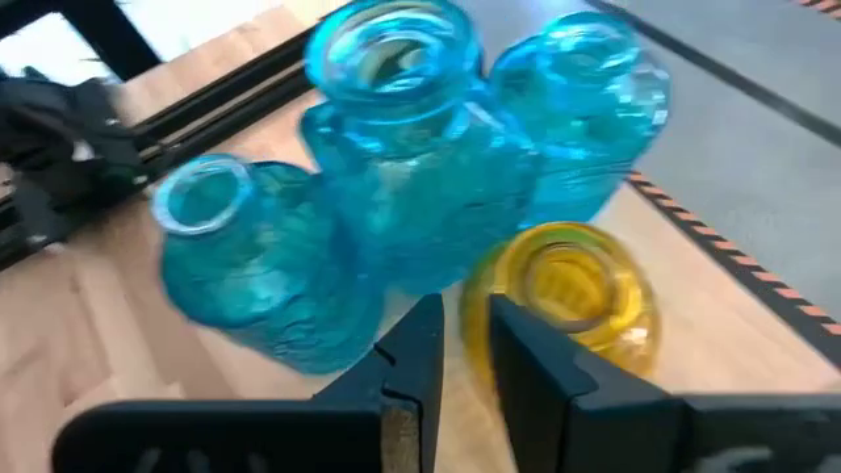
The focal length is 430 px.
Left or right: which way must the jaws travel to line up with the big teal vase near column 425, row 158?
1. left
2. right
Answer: 1
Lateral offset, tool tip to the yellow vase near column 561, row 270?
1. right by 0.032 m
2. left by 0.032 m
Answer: 1
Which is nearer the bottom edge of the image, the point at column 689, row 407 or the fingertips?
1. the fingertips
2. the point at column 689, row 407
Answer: 2
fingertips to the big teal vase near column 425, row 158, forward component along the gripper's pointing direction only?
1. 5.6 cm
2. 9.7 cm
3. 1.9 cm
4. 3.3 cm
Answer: 4
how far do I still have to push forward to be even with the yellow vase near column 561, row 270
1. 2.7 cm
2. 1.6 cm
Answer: 1
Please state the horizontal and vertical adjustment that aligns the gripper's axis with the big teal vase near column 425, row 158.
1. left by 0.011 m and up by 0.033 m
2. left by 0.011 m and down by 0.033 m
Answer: 1
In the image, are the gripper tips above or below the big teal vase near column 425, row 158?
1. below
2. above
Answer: 1
